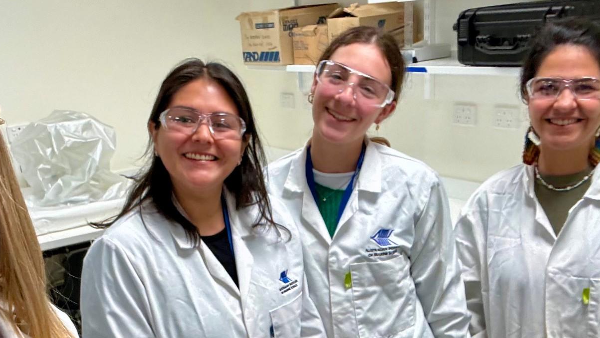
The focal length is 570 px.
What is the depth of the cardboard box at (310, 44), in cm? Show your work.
Edge pixels: (311, 24), (311, 65)
Actual span ≈ 19.2 cm
Span in pixels = 65 − 24 = 41 px
Distance from the camera = focal length × actual span ÷ span in pixels = 570 × 19.2 ÷ 41 = 266.9 cm
